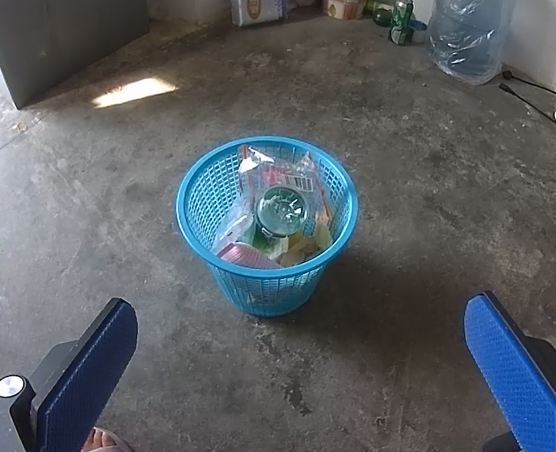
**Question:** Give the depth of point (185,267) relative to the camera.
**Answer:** Around 73.5 cm.

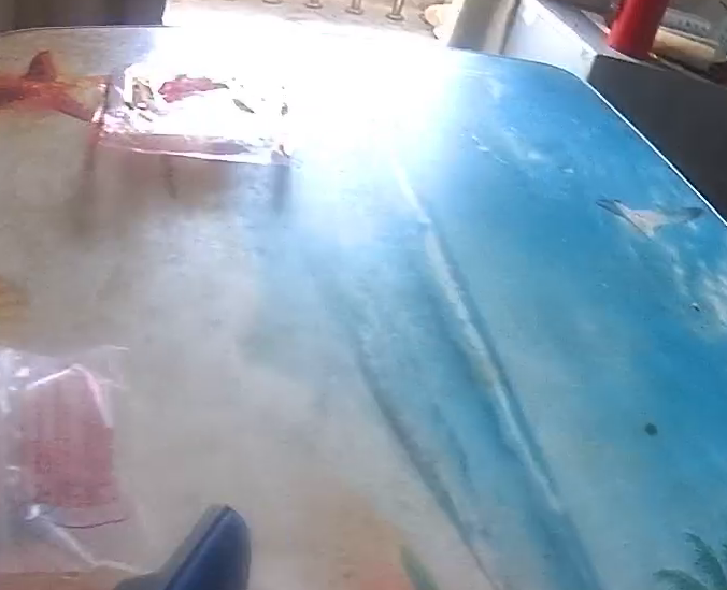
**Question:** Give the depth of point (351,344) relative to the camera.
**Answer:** Around 28.8 cm.

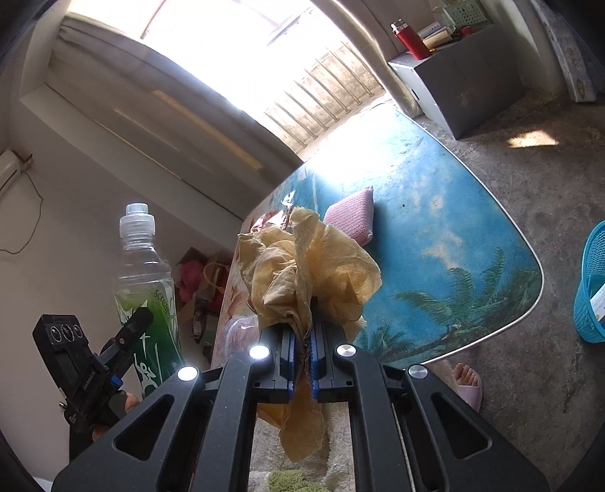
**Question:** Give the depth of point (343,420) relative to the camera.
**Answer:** Around 20.6 cm.

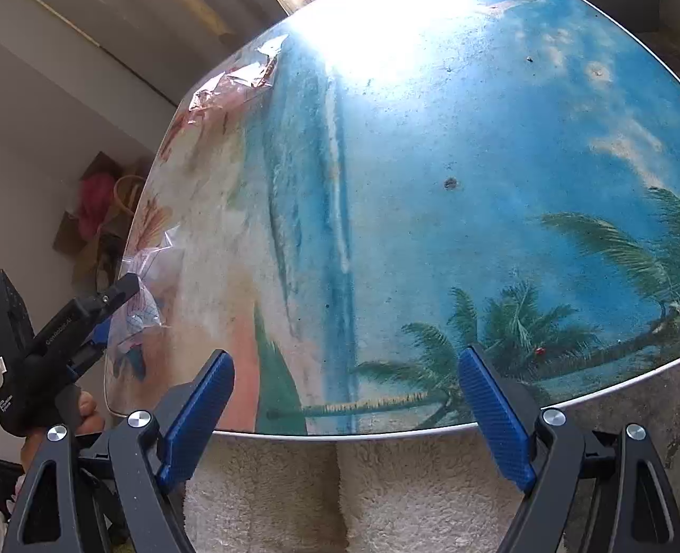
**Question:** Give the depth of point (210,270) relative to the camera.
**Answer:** Around 23.9 cm.

